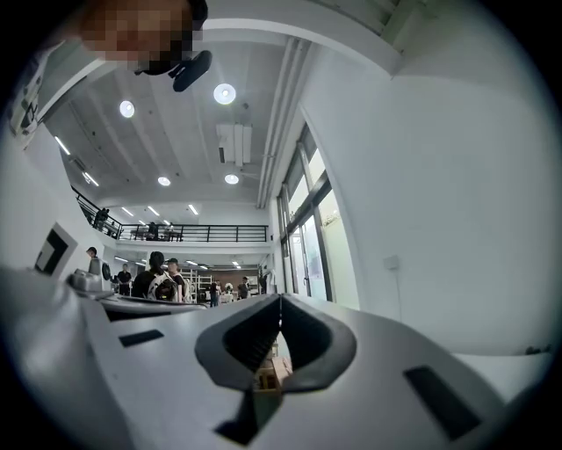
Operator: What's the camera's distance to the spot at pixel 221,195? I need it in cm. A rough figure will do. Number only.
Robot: 586
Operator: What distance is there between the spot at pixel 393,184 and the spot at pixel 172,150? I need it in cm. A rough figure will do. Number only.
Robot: 629
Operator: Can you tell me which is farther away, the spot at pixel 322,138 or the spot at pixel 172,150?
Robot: spot at pixel 172,150
